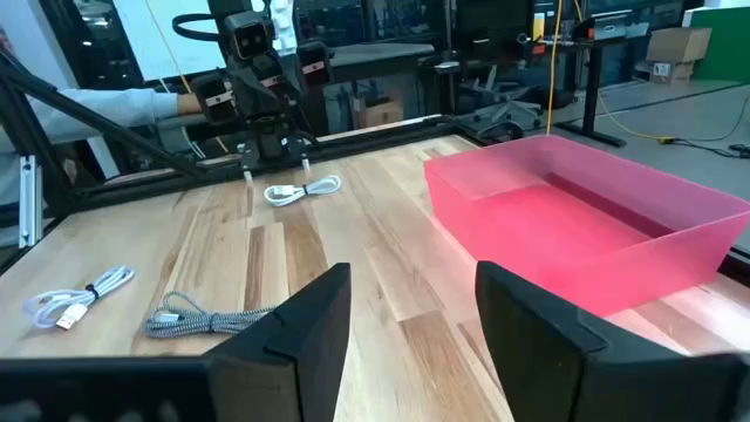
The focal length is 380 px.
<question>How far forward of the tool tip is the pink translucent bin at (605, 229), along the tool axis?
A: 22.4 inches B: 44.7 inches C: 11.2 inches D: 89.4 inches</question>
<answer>C</answer>
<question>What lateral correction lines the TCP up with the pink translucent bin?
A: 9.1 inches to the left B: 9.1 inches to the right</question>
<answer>B</answer>
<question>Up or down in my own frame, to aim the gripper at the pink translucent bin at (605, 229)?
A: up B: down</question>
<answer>B</answer>
